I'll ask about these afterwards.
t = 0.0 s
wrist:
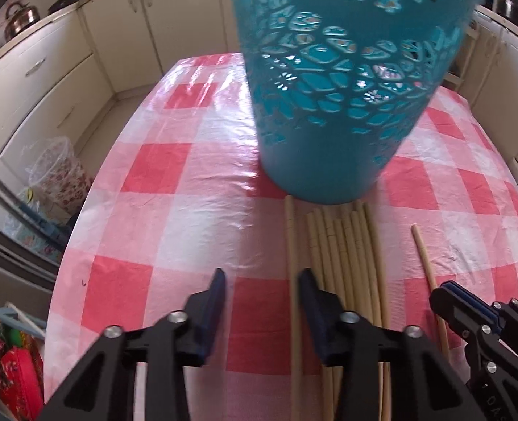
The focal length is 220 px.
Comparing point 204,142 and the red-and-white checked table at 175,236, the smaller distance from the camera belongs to the red-and-white checked table at 175,236.
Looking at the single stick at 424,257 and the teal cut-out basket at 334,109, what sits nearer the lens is the teal cut-out basket.
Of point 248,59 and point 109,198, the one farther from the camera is point 109,198.
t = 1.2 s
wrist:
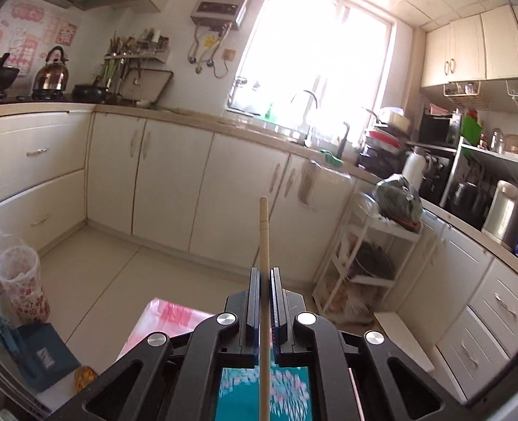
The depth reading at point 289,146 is 1.020 meters.
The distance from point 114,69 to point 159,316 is 1.716 meters.
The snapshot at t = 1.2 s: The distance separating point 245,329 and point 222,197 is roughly 1.048 meters.
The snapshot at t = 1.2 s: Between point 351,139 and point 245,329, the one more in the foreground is point 245,329.
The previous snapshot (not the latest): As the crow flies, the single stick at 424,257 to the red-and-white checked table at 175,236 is 0.178 meters.
